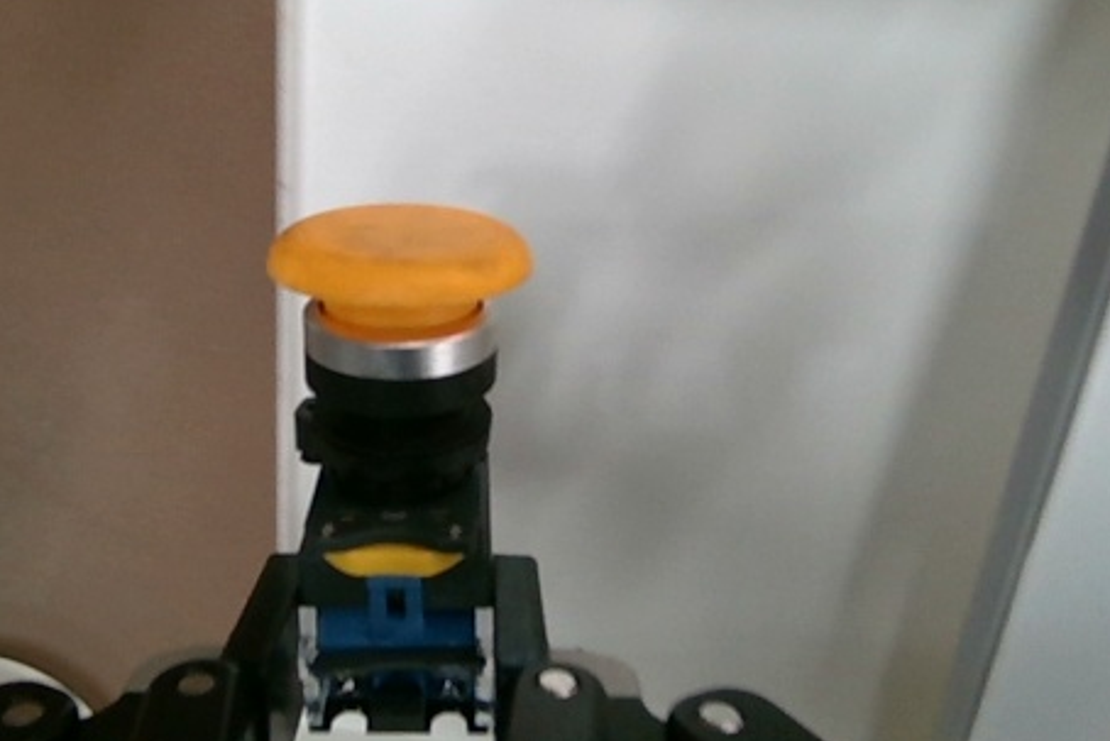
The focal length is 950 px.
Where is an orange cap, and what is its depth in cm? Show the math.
Position in the image: (394, 272)
Endpoints: (270, 271), (529, 271)
Size in the image = 529 - 270 = 259 px
Physical size ≈ 3.8 cm
Depth = focal length * physical size / size in the image = 950 * 3.8 / 259 = 13.9 cm
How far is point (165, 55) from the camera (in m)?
0.448
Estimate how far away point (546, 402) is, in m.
0.261
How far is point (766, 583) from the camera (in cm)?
27.1
